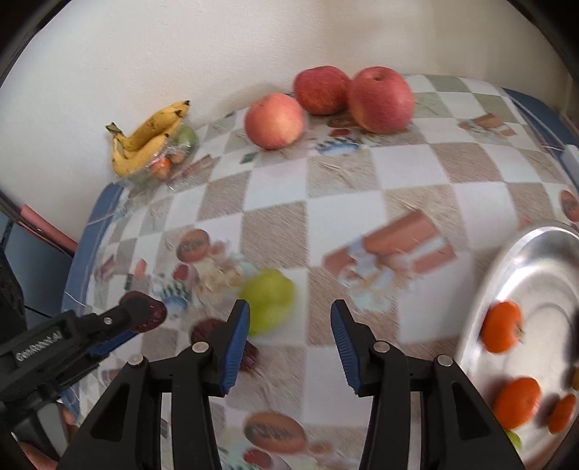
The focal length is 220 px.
3D distance between the surface at (428,194) and the surface at (205,216) (centimeters): 23
the surface at (283,158) depth from viewpoint (centimeters): 24
the surface at (463,190) z distance from camera (centimeters): 14
depth reading for the surface at (205,216) (centimeters): 24
the surface at (428,194) camera depth (centimeters): 16
depth to the surface at (443,237) (centimeters): 14
